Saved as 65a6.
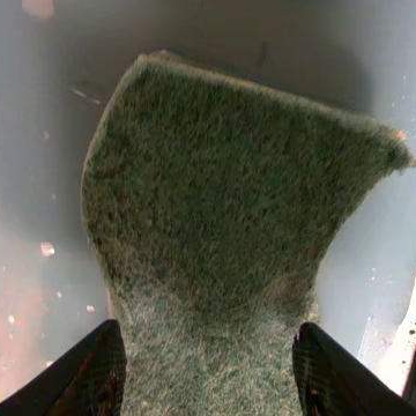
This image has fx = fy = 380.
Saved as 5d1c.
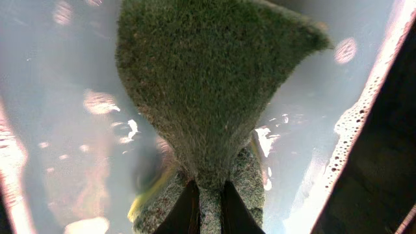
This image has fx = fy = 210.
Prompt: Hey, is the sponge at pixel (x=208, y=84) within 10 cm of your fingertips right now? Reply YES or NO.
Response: YES

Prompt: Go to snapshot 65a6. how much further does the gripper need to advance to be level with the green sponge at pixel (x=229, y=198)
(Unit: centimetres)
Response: 1.0 cm

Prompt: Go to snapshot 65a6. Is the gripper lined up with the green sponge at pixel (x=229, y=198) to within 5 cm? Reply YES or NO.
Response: YES

